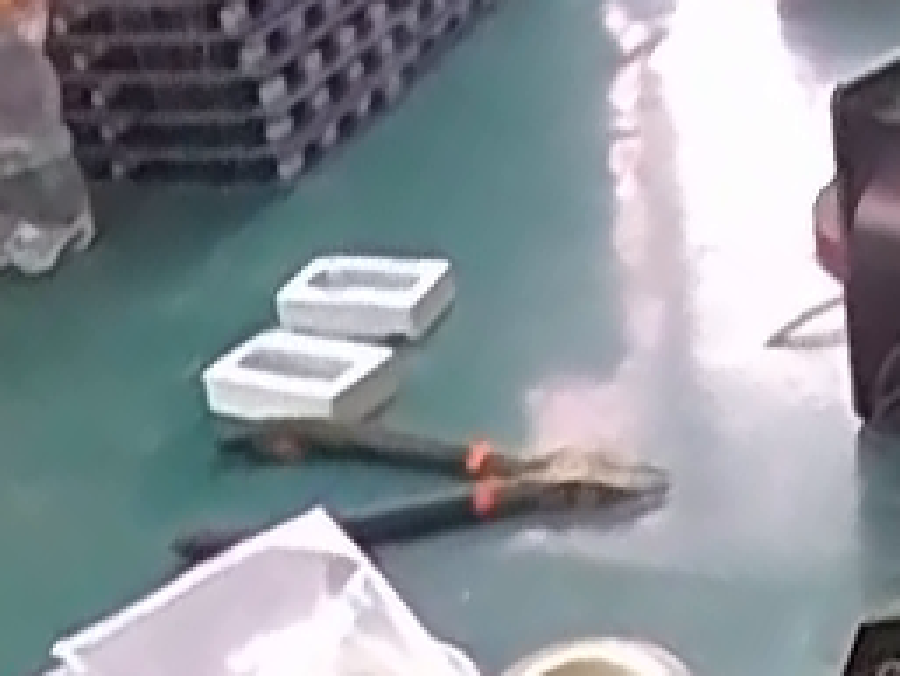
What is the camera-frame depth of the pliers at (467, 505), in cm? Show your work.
Edges: (191, 532), (664, 492)
True span across the line of sight ≈ 15.7 cm
Apparent span = √((664 - 191)² + (532 - 492)²) = 475 px
Focal length ≈ 2080 px
Depth = focal length · true span / apparent span = 2080 · 15.7 / 475 = 68.7 cm
